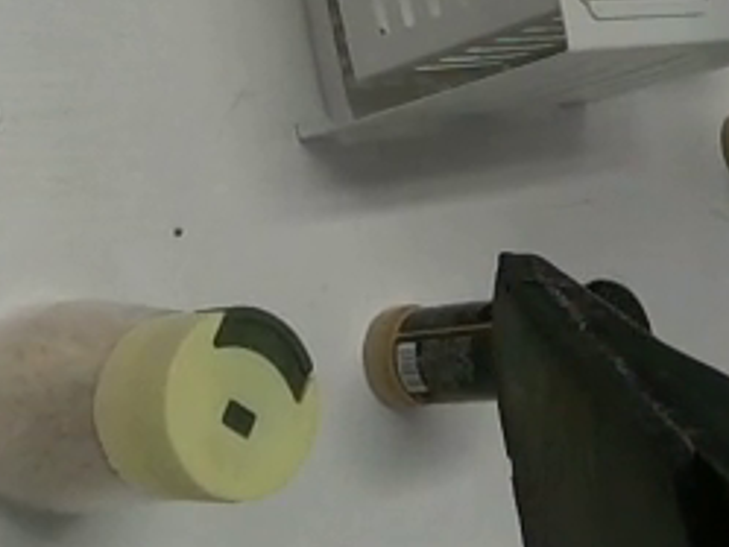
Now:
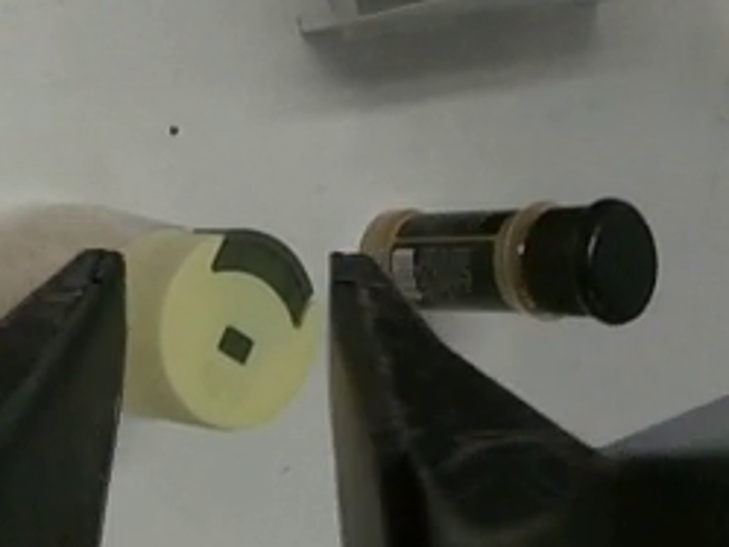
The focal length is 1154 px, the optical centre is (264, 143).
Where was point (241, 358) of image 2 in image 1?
[244, 431]
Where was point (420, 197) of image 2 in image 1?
[421, 293]
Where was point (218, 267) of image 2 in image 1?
[219, 344]
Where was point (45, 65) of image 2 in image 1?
[53, 172]
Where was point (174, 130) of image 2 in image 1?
[178, 231]
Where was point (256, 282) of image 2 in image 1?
[256, 357]
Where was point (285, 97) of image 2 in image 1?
[285, 200]
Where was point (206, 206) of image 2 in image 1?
[210, 297]
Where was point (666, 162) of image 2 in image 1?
[664, 258]
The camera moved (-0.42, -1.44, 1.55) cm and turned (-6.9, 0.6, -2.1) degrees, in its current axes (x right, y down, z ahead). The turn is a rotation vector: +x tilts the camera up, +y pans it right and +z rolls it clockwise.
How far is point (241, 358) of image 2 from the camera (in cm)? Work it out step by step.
Same point in image 1: (244, 431)
Lens distortion: small
Corrected for the turn = (244, 431) rotated by (6.9, -0.6, 2.1) degrees = (225, 286)
Disparity in y = 286 - 358 = -72 px
Pixels from centre = 286 - 143 = 143 px
Depth = (focal length * move down - pixels from centre * move ahead) / disparity = (1154 * (-1.44) - 143 * 1.55) / (-72) = (-1661.76 - 221.65) / (-72) = -1883.41 / (-72) = 26.2 cm
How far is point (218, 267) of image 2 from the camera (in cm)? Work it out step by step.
Same point in image 1: (219, 344)
Lens distortion: small
Corrected for the turn = (219, 344) rotated by (6.9, -0.6, 2.1) degrees = (203, 201)
Disparity in y = 201 - 267 = -66 px
Pixels from centre = 201 - 143 = 58 px
Depth = (focal length * move down - pixels from centre * move ahead) / disparity = (1154 * (-1.44) - 58 * 1.55) / (-66) = (-1661.76 - 89.9) / (-66) = -1751.66 / (-66) = 26.5 cm
